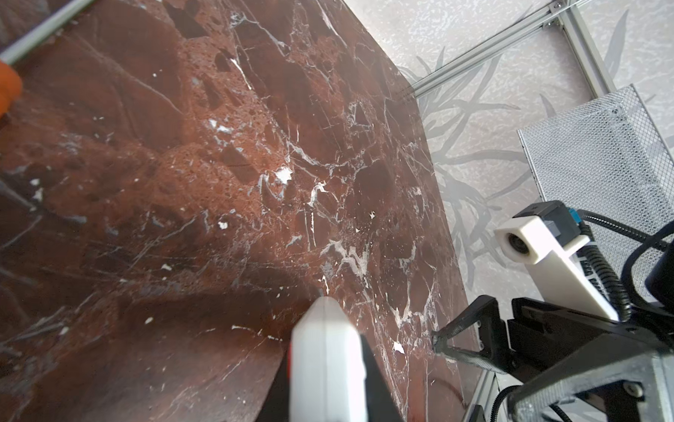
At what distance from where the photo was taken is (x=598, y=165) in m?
0.546

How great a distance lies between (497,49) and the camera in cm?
68.4

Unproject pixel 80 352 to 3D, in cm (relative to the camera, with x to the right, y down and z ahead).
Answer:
(-11.1, 5.7, 10.7)

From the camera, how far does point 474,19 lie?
62.0 cm

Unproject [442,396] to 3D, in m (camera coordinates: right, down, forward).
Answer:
(0.154, 0.254, 0.381)

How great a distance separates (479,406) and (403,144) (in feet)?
1.580

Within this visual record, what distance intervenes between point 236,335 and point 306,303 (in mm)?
66

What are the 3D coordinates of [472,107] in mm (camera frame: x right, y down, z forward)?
(385, -276, 725)

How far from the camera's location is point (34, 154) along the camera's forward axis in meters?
0.109

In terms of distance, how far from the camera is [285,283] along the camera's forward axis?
0.668 feet

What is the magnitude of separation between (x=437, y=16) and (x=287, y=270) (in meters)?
0.672

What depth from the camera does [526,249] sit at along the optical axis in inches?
8.26

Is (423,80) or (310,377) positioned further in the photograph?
(423,80)

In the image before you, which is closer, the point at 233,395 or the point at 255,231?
the point at 233,395

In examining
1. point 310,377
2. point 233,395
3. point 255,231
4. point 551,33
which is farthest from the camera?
point 551,33

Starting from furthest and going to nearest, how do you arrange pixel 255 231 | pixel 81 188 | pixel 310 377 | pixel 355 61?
pixel 355 61 → pixel 255 231 → pixel 81 188 → pixel 310 377

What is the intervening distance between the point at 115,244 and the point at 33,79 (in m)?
0.081

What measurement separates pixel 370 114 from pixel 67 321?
1.394 feet

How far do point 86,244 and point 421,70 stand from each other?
84.2 centimetres

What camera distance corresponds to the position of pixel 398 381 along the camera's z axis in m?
0.299

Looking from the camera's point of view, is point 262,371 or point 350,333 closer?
point 350,333

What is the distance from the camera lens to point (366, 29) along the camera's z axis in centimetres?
53.8

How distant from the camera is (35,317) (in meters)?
0.100
